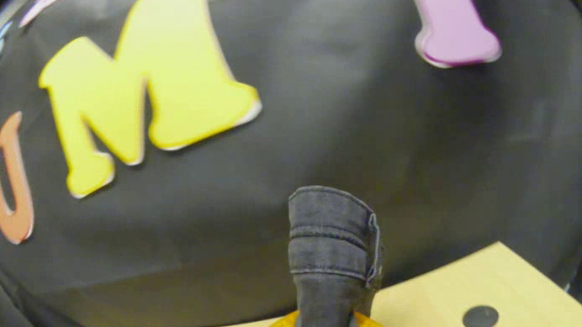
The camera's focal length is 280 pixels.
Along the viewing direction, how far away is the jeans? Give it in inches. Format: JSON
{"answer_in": 5.1}
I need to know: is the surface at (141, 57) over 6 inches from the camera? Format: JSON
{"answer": true}
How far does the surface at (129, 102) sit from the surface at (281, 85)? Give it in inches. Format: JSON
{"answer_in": 8.4}
